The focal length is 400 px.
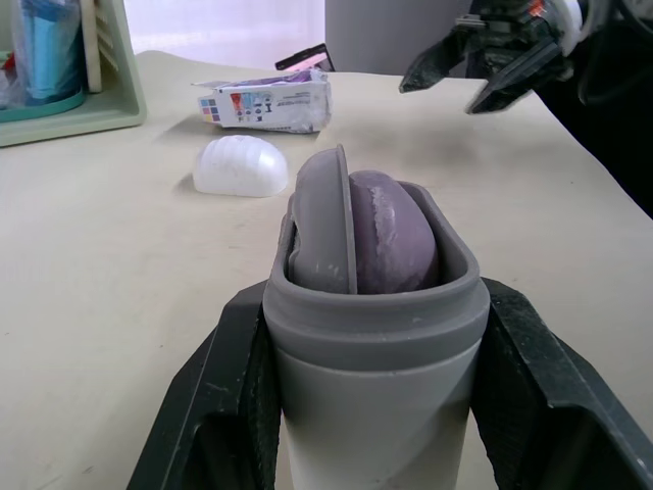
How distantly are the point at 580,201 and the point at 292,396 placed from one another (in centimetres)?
24.4

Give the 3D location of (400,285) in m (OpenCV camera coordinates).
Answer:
(0.013, 0.007, 0.071)

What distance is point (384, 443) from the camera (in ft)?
0.23

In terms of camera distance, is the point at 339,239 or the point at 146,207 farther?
the point at 146,207

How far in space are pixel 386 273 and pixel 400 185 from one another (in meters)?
0.03

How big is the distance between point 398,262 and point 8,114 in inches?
20.08

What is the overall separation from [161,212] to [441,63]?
257 mm

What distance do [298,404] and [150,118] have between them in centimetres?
42.3

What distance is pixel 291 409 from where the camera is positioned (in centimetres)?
7.7

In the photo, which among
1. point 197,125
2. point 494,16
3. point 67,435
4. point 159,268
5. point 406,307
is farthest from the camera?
point 197,125

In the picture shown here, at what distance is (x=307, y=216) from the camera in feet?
0.24

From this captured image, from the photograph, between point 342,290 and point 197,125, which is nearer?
point 342,290

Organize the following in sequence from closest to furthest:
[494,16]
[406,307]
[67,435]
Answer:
1. [406,307]
2. [67,435]
3. [494,16]

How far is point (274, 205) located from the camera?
26.0cm

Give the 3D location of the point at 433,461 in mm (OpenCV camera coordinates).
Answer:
(20, 41, 77)

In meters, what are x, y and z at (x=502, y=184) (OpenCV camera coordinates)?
(0.117, -0.042, 0.266)

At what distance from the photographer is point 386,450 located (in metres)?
0.07

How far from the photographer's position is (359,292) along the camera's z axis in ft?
0.23

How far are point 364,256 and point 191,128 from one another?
1.206ft

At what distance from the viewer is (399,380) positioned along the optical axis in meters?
0.06

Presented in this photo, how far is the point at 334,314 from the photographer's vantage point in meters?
0.06

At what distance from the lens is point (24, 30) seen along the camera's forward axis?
1.261ft

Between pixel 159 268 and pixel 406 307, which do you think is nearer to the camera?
pixel 406 307
